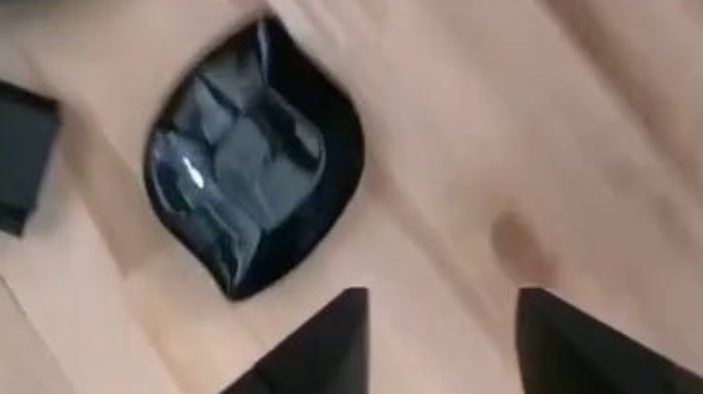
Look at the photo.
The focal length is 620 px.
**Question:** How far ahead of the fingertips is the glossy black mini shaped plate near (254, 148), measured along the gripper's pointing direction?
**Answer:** 13.5 cm

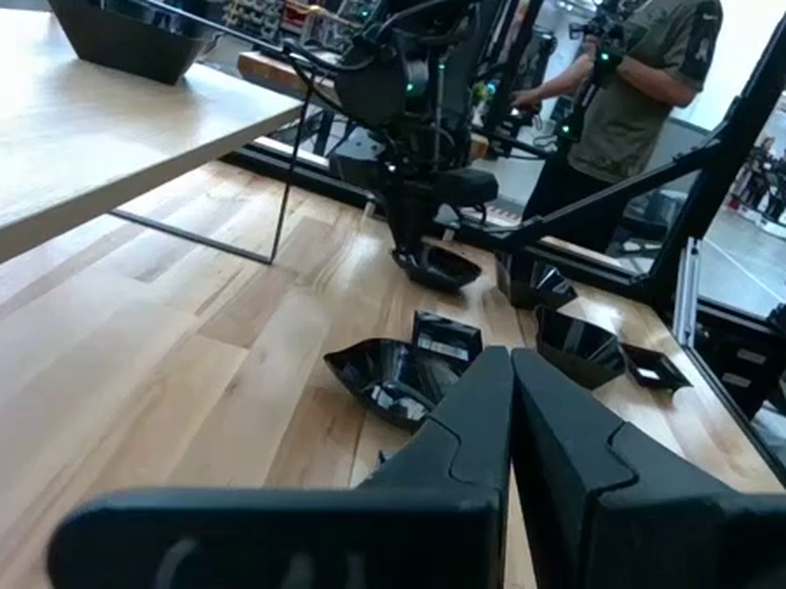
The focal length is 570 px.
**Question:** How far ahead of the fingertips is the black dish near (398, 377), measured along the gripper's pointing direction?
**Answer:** 24.5 cm

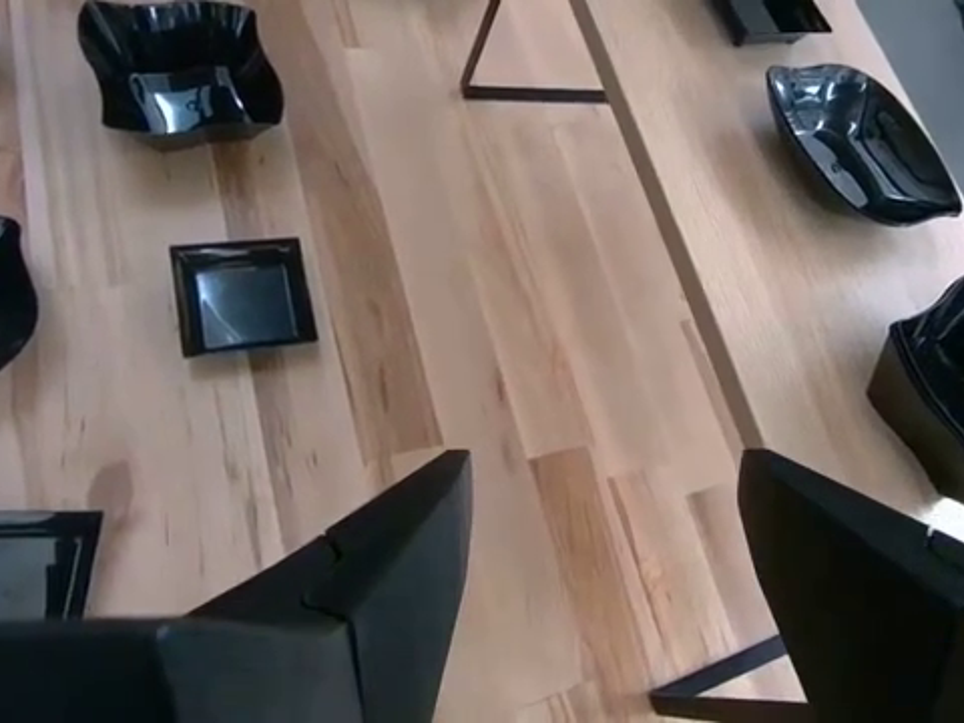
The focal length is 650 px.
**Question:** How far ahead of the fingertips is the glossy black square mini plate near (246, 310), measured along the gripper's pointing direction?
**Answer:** 22.5 cm

